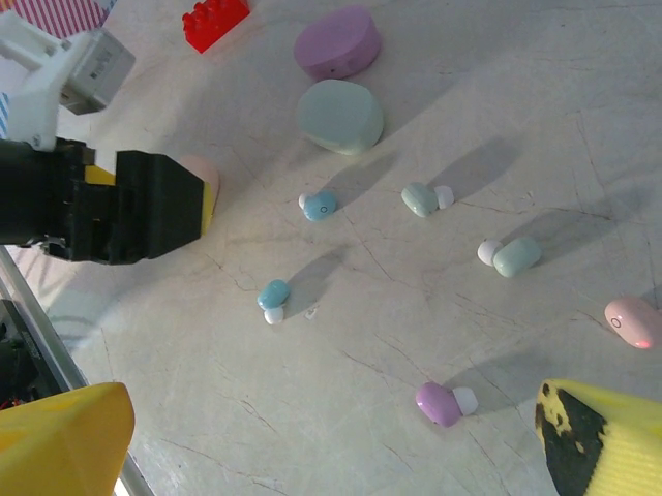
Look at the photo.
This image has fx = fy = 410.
Depth comparison between the purple earbud seen at [440, 403] and the scattered earbuds seen at [319, 205]: which is farther?
Answer: The scattered earbuds.
Can you estimate how wide the scattered earbuds seen at [319, 205] actually is?
Answer: 22 mm.
